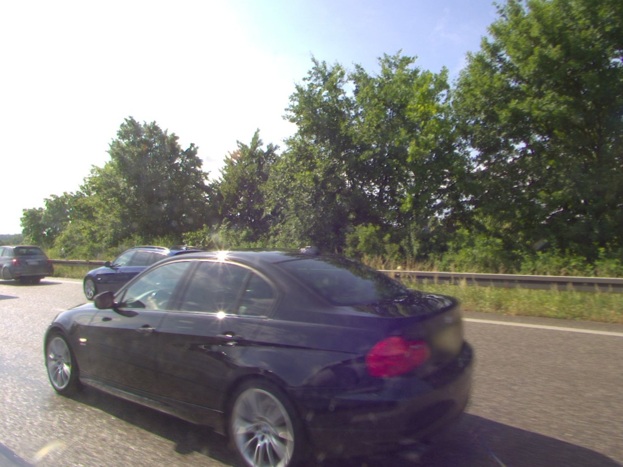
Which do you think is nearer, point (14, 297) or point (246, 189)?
point (14, 297)

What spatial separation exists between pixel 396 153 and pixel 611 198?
7115 mm

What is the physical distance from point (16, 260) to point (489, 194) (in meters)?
17.3

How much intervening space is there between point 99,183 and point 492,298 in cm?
2564

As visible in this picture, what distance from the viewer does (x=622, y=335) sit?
6.71 metres

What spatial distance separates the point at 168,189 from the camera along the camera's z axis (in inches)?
928

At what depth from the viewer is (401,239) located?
48.9 ft

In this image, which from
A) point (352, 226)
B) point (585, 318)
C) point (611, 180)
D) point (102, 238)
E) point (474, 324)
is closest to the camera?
point (585, 318)

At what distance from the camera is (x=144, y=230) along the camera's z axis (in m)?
23.7

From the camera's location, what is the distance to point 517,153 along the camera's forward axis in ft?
46.9

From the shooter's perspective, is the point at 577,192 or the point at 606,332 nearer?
the point at 606,332

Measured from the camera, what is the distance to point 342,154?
18830 millimetres

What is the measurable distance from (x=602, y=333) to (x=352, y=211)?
34.9 ft

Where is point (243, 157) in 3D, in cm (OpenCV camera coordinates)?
(-381, -410, 2347)

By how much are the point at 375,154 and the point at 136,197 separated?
51.8ft

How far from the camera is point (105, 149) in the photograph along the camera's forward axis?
25.6 metres

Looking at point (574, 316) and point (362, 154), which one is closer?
point (574, 316)

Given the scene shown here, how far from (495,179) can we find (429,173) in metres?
2.22

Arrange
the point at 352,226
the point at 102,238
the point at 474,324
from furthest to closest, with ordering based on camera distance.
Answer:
the point at 102,238 → the point at 352,226 → the point at 474,324

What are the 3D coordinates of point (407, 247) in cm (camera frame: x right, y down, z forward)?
(329, 45, 1429)

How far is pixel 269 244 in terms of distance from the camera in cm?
2006

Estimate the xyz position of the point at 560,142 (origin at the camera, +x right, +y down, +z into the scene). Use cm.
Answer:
(731, -257, 1225)

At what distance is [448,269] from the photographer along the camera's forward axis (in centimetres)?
1283
